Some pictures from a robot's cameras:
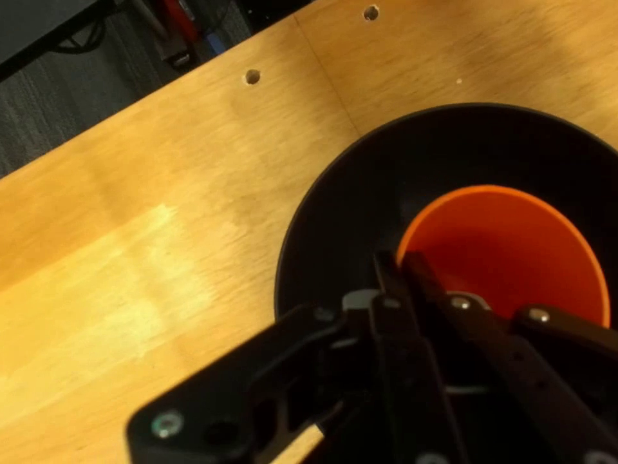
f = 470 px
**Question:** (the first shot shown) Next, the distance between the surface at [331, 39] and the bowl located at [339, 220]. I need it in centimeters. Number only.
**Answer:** 12.3

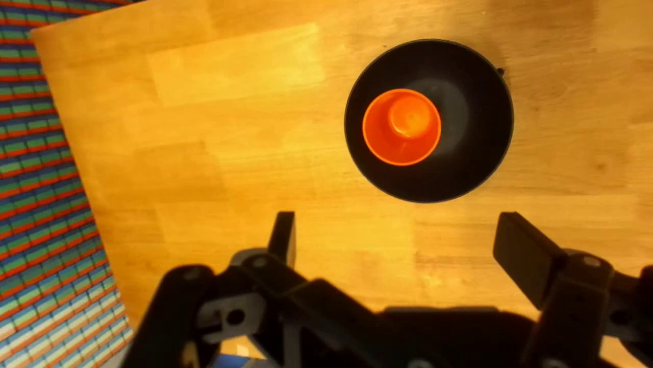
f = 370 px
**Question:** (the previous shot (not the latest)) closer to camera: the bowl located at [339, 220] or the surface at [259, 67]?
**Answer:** bowl located at [339, 220]

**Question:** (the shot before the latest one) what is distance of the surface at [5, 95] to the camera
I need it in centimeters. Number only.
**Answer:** 114.2

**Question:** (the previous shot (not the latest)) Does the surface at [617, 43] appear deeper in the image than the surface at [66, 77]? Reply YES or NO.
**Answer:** NO

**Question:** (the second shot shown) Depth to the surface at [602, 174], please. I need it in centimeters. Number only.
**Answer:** 41.8

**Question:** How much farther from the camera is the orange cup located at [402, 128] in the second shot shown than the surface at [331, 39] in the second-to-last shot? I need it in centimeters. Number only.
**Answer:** 17.3

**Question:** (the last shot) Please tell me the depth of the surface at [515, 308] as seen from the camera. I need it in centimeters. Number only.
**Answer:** 50.1

